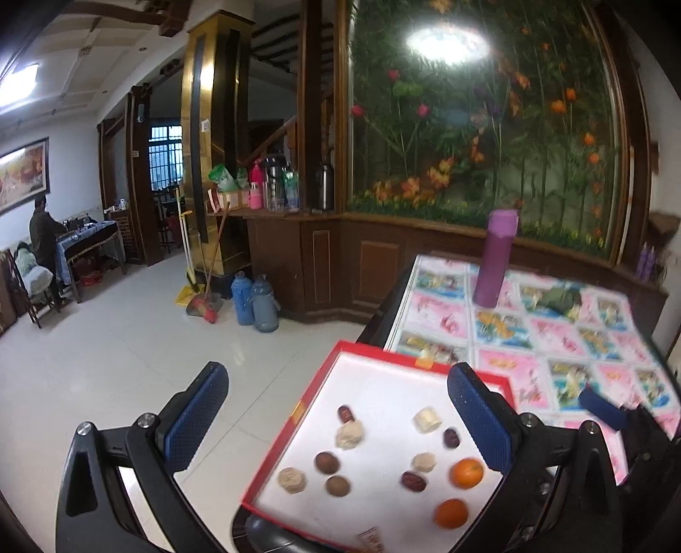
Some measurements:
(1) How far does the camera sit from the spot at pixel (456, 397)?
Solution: about 0.096 m
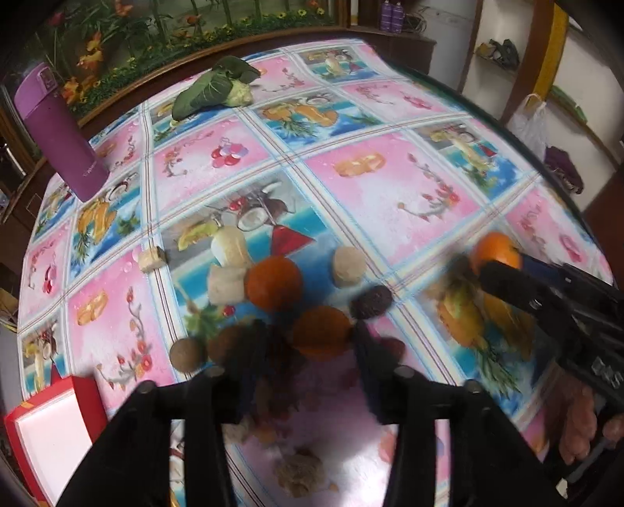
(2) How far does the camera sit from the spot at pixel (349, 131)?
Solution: about 0.236 m
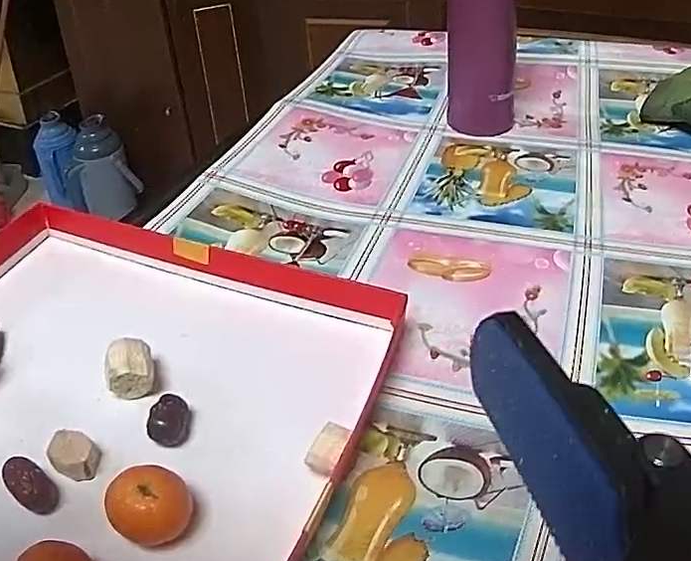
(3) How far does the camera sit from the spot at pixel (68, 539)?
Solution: about 0.231 m
